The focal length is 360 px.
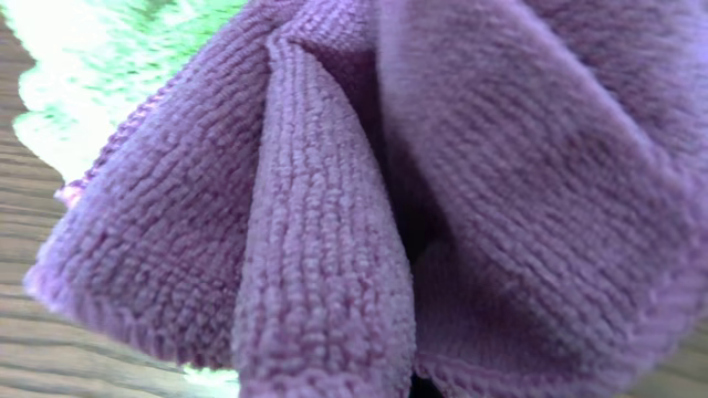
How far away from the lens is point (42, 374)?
0.153 meters

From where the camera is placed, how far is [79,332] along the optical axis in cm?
14.9

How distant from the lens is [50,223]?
0.464ft

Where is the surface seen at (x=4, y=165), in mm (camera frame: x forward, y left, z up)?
(138, 136, 13)

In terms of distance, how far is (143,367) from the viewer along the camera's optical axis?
15.0 cm

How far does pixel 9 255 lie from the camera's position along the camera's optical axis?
14.5 cm

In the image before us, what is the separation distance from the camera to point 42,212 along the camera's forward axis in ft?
0.462

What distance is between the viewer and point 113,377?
152 mm

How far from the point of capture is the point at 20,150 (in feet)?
0.449

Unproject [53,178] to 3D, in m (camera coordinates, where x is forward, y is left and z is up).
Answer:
(0.138, 0.118, 0.008)

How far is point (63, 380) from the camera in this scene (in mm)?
153

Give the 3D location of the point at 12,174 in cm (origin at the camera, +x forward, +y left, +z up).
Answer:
(13.9, 13.4, 1.0)
